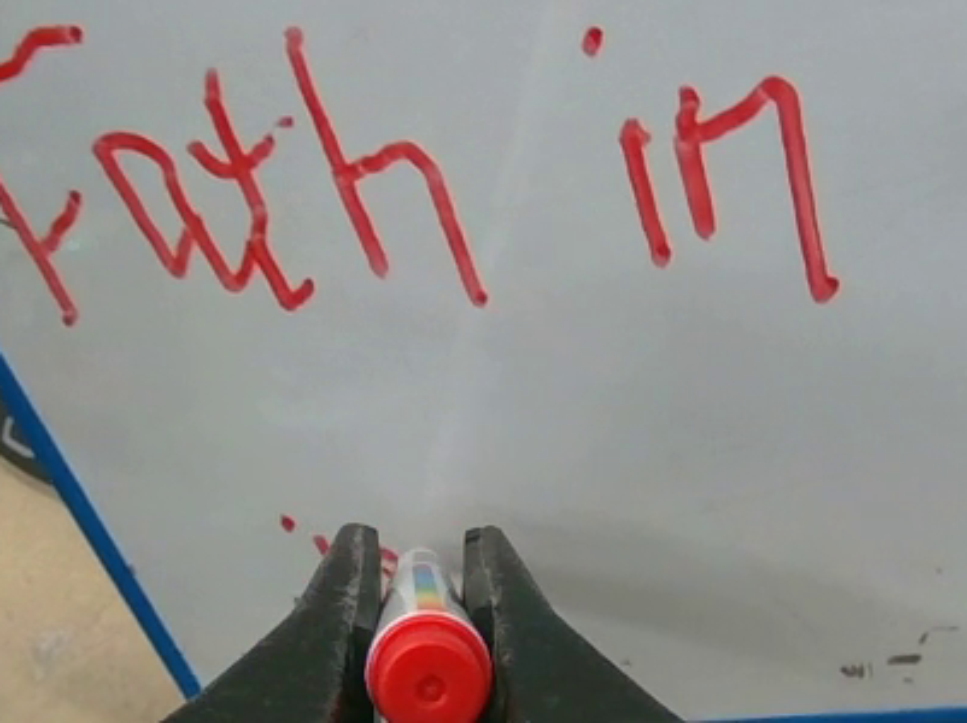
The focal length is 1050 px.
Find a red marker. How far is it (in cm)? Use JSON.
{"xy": [428, 666], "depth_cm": 9.4}
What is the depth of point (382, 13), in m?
0.155
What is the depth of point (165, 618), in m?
0.243
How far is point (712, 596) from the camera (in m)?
0.214
